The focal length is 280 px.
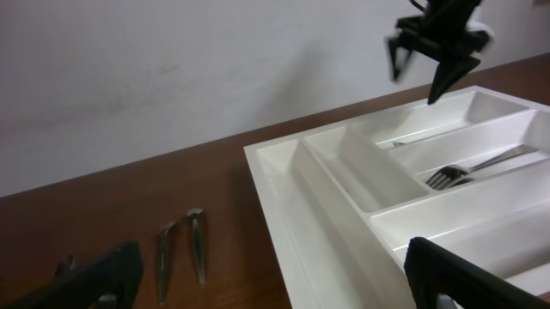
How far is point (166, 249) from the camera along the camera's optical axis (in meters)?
0.35

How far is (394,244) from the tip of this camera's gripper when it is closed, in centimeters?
23.9

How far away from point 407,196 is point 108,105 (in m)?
0.55

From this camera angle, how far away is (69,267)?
0.35 meters

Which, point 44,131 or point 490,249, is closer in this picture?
point 490,249

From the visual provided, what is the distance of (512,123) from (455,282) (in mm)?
450

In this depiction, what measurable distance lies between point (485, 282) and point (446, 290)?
0.01 m

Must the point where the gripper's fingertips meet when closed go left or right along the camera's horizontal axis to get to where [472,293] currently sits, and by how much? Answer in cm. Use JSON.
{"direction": "right", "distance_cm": 4.7}

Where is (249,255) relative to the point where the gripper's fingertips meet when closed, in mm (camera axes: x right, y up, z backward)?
(-30, -82, -228)

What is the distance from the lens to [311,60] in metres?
0.60

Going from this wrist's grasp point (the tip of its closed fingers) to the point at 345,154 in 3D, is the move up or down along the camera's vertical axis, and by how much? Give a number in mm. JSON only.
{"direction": "up", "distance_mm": 34}

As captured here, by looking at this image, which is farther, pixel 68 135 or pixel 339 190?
pixel 68 135

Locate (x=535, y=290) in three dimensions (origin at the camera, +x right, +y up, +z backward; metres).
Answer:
(0.198, -0.103, -0.211)

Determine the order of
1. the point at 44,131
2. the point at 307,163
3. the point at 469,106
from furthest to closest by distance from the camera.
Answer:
the point at 44,131
the point at 469,106
the point at 307,163

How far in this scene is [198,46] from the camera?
53.8cm

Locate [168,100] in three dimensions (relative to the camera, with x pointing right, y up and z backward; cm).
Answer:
(-21.8, 11.1, -56.7)

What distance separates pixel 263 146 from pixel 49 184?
1.571 feet

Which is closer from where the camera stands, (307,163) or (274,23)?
(307,163)

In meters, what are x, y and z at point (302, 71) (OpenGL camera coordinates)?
(0.058, 0.182, -0.608)

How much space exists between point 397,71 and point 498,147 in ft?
0.61

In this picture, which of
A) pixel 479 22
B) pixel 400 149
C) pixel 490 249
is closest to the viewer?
pixel 490 249

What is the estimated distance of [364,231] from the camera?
0.881 ft

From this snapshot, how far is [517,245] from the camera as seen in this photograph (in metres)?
0.27

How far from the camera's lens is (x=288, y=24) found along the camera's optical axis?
0.56 m

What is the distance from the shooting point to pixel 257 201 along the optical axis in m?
0.41

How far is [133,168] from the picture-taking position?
572 mm

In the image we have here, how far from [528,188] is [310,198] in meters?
0.24
